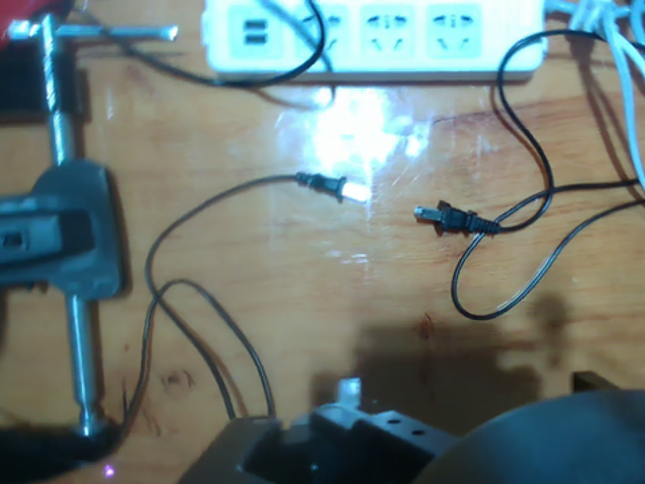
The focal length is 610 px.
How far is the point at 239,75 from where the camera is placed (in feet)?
1.34

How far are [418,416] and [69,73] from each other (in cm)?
33.1

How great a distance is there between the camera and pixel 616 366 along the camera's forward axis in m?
0.42

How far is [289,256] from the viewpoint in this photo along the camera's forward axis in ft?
1.41

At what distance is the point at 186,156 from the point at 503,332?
25.5 cm

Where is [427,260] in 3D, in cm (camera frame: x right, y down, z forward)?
(7.4, 1.3, 42.4)

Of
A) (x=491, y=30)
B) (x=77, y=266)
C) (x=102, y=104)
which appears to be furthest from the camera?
(x=102, y=104)

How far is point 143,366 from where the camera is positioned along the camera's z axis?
439 mm

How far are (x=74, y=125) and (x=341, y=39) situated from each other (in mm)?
193

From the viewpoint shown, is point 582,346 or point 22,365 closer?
point 582,346

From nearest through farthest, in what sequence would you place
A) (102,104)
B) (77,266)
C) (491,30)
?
(491,30) < (77,266) < (102,104)

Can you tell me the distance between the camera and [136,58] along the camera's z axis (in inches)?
16.93

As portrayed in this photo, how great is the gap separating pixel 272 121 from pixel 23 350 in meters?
0.24

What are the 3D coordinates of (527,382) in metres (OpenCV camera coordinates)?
(0.145, 0.100, 0.423)

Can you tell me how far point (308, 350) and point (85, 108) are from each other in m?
0.23

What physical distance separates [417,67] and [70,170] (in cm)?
23.4

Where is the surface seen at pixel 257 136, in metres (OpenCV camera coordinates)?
(-0.045, -0.074, 0.427)

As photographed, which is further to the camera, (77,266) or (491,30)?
(77,266)

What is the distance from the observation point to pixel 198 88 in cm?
42.8

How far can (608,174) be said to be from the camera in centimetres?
41.3

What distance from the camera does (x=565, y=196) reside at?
1.362ft

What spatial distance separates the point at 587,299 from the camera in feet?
1.37
